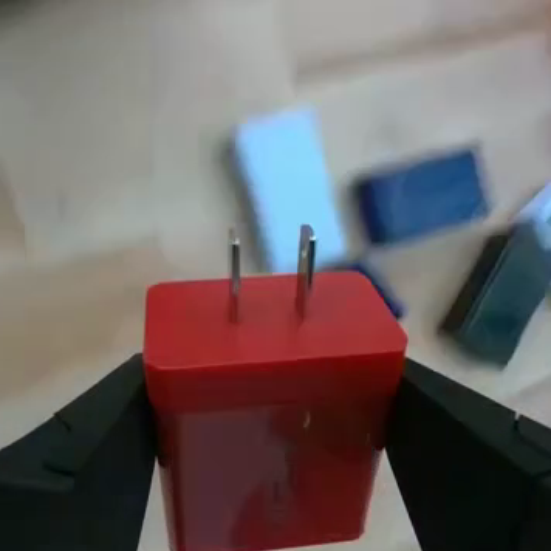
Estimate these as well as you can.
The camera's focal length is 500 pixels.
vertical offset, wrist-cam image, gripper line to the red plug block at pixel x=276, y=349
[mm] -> 18 mm up.
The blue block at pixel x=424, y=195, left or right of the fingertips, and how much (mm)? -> 77 mm to the right.
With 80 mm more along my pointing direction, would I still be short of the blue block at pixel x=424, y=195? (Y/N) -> Y.
